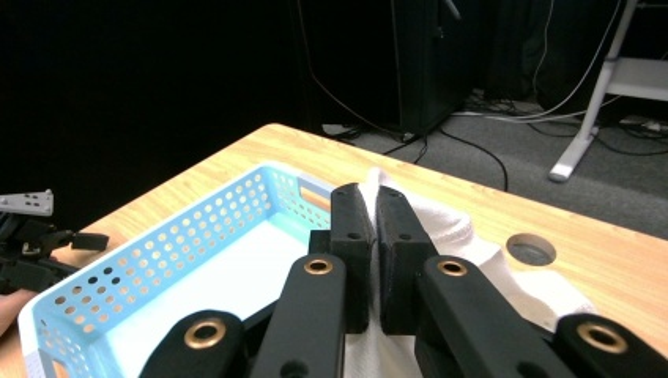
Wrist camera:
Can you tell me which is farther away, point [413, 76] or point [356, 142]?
Probably point [356, 142].

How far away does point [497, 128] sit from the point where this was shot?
The depth is 1.76 metres.

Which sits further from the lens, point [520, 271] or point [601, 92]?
Point [601, 92] is further.

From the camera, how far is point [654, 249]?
I'd say 0.36 metres.

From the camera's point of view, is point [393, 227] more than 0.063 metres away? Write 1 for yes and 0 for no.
1

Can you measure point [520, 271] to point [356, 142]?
My estimate is 1.49 metres.

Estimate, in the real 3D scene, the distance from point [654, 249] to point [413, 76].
The distance is about 1.22 metres.

